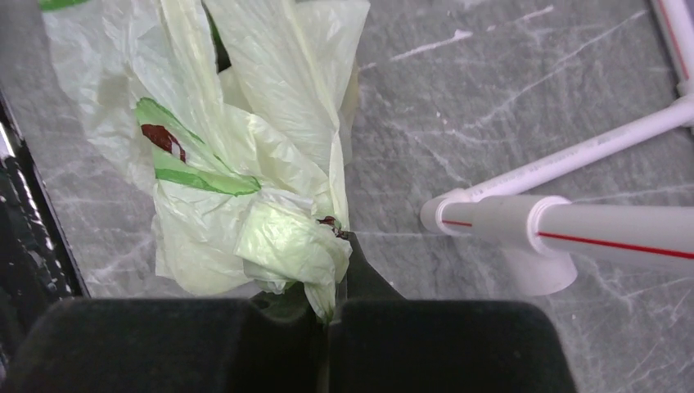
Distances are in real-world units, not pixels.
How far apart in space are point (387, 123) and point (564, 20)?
0.821 ft

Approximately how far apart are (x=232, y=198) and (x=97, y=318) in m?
0.090

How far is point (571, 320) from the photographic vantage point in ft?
1.295

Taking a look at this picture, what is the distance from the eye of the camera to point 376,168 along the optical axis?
0.355m

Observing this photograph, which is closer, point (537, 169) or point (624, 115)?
point (537, 169)

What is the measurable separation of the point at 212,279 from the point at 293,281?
0.142 feet

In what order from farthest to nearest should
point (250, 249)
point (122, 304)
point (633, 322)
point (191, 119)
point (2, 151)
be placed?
point (633, 322)
point (2, 151)
point (191, 119)
point (250, 249)
point (122, 304)

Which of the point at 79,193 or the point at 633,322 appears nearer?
the point at 79,193

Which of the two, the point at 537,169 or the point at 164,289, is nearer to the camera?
the point at 164,289

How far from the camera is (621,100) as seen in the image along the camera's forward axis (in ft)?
1.370

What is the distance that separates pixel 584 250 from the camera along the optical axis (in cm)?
16.2

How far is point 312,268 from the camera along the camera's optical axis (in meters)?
0.096

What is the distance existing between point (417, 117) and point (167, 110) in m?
0.282

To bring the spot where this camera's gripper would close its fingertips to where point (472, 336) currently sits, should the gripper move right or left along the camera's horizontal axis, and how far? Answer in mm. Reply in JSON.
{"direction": "right", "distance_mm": 16}

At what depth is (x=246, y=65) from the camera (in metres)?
0.128

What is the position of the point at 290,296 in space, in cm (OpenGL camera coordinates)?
(-1.4, -2.3, -8.0)

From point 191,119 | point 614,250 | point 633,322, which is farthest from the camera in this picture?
point 633,322

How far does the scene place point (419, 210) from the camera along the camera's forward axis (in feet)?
1.189

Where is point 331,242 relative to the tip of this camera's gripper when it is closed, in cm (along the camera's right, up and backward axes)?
(0.0, 0.5, 5.0)

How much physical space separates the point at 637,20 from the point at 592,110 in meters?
0.131

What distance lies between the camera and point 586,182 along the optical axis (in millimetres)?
404

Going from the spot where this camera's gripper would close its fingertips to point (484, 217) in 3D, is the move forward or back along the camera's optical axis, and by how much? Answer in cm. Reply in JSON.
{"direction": "forward", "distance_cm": 8.2}

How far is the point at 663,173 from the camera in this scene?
427mm

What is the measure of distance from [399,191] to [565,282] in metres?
0.180

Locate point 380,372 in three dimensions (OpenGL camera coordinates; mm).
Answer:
(2, -15, -30)

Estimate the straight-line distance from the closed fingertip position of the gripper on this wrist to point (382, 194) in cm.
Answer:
21.0

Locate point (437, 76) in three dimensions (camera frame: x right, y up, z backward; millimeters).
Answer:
(88, 124, -371)
